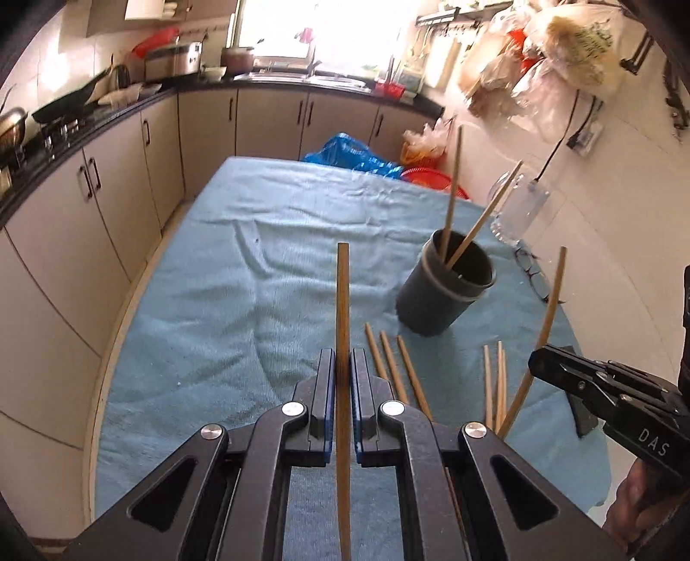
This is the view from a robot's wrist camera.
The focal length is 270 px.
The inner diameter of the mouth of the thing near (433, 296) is 2.8 inches.
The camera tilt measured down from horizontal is 47°.
